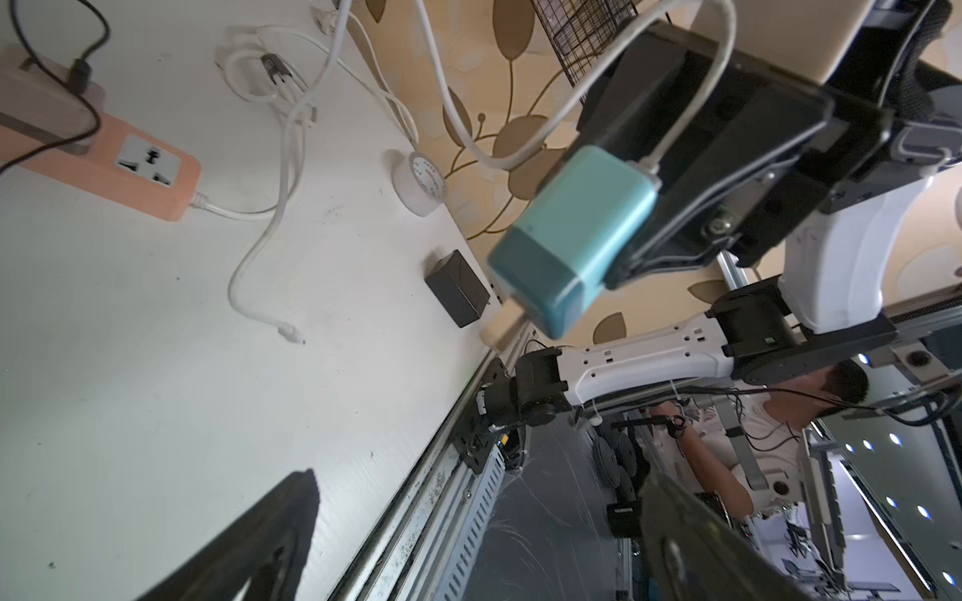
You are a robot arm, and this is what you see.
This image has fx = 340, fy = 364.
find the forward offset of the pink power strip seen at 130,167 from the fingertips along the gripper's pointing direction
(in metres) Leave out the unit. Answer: 0.207
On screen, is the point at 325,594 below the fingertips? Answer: yes
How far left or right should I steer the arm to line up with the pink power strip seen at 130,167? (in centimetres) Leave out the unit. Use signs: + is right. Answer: -26.5
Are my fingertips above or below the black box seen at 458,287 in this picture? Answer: below
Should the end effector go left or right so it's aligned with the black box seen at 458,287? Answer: left
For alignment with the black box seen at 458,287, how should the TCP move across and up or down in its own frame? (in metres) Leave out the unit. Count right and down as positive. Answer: [-0.032, 0.136]
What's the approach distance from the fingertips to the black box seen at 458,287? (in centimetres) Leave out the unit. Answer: 41.7
